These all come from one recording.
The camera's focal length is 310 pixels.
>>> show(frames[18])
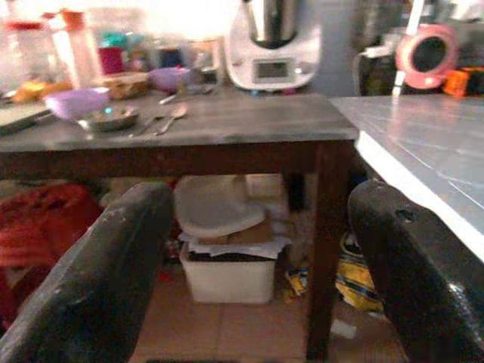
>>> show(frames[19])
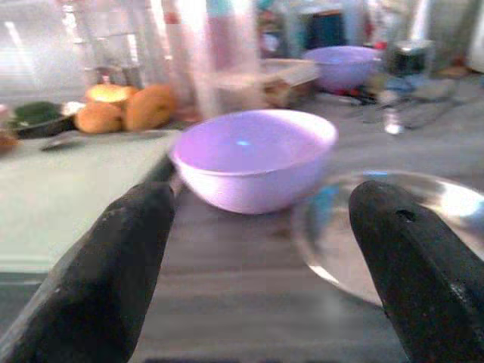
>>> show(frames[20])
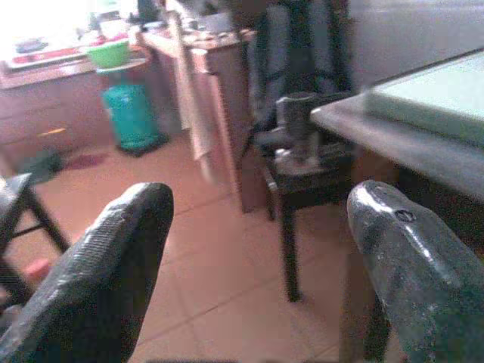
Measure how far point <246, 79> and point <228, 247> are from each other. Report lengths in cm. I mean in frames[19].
22.7 cm.
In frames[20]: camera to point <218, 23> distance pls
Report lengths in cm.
98.8 cm.
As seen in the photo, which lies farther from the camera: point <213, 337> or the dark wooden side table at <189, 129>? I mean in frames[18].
Point <213, 337>.
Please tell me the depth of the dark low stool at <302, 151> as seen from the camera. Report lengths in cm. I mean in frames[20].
81.4 cm.
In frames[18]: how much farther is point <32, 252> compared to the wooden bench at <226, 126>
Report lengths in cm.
23.5 cm.
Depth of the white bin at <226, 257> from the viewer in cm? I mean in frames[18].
100.3 cm.
